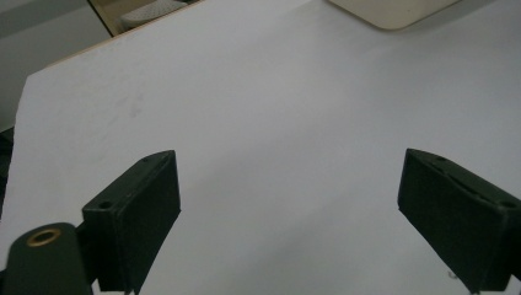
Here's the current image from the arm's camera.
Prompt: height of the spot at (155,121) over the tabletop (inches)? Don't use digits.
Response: Zero inches

